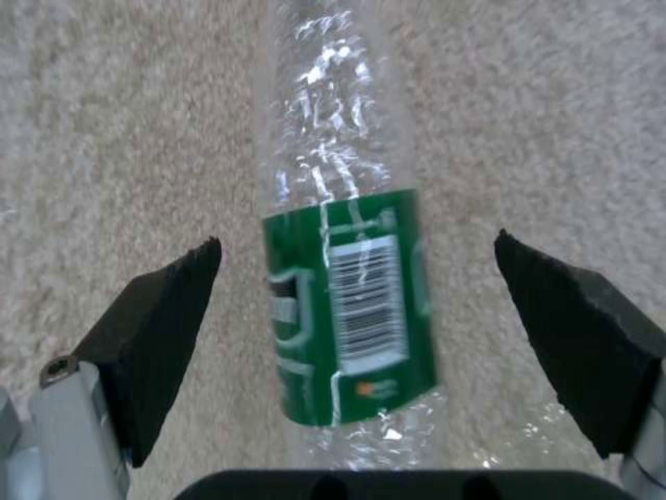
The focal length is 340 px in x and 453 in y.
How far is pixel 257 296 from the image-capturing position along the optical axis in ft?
0.560

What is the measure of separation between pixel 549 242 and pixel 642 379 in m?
0.112

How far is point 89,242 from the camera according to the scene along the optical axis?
0.537ft

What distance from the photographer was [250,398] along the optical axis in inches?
6.98

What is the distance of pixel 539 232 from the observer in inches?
6.82

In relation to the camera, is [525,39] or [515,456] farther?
[515,456]

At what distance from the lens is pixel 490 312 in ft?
0.582

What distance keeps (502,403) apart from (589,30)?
0.484ft

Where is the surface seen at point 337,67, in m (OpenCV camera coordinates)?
(0.001, -0.064, 0.158)

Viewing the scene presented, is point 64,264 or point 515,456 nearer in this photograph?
point 64,264

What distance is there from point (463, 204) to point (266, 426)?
0.134 meters

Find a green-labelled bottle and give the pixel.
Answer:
(347, 277)

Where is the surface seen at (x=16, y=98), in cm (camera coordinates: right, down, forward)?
(-14.6, -5.2, 15.4)

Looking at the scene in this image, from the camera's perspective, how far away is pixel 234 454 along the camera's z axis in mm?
181

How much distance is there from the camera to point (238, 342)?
0.173 metres

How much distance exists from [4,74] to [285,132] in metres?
0.128

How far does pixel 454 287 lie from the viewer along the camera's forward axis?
0.175 m
